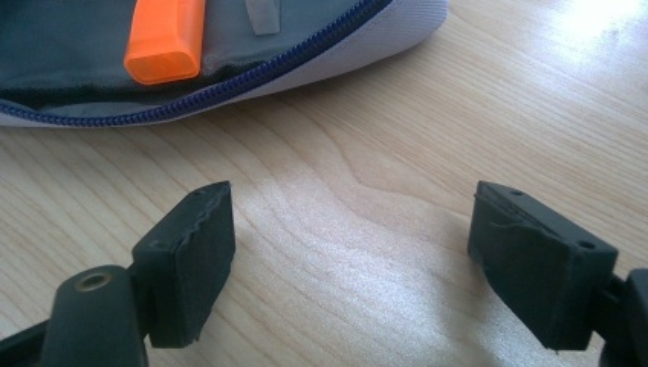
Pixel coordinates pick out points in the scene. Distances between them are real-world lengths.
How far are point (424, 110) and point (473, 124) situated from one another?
1.9 cm

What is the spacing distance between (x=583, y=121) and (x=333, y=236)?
0.108 m

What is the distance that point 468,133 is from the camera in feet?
0.412

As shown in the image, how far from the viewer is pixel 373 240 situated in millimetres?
105

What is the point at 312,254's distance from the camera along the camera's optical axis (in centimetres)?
10.3

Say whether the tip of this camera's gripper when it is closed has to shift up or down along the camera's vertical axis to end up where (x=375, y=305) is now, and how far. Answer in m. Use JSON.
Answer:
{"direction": "down", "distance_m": 0.029}

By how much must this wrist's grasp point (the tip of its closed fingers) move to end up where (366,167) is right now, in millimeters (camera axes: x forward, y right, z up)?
(6, 6, 12)

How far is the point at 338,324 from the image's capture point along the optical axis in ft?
0.305

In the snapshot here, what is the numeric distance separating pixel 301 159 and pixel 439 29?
95 millimetres

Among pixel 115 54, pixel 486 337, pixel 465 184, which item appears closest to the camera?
pixel 486 337

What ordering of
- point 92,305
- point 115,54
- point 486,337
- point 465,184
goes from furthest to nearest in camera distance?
point 115,54
point 465,184
point 486,337
point 92,305

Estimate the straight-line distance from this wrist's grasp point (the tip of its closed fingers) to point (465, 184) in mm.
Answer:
41

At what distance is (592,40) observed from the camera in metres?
0.151

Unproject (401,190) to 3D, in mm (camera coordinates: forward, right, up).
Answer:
(114, 27, -3)

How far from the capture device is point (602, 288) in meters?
0.060

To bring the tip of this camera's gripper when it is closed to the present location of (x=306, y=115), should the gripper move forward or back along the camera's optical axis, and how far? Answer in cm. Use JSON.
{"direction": "forward", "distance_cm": 1.8}

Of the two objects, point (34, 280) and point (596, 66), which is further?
point (596, 66)

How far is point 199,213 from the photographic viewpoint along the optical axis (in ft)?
0.229

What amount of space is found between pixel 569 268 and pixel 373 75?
0.341 ft

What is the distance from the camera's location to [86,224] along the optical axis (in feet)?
0.355

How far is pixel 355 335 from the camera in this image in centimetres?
9.2

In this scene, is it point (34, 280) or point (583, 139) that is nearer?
point (34, 280)

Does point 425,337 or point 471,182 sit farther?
point 471,182

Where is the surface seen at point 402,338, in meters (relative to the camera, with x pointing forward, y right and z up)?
(0.091, 0.022, -0.043)

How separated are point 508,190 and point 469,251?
0.094 feet

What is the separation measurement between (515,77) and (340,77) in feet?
0.245

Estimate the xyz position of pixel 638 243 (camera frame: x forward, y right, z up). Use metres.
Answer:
(0.104, 0.099, -0.019)
